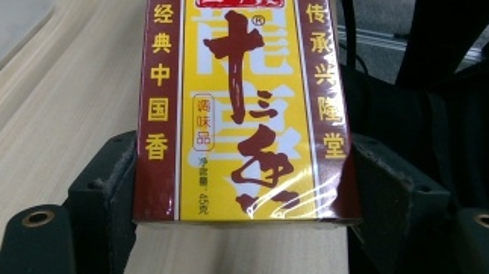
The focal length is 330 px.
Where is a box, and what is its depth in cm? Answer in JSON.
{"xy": [244, 135], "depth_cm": 8.1}
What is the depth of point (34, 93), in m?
0.211
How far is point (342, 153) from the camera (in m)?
0.080
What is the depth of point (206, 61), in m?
0.088
